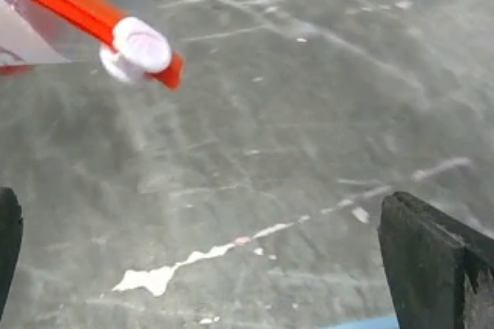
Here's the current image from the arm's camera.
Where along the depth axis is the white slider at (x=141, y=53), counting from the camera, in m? 0.151 m
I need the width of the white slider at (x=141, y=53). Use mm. 14 mm
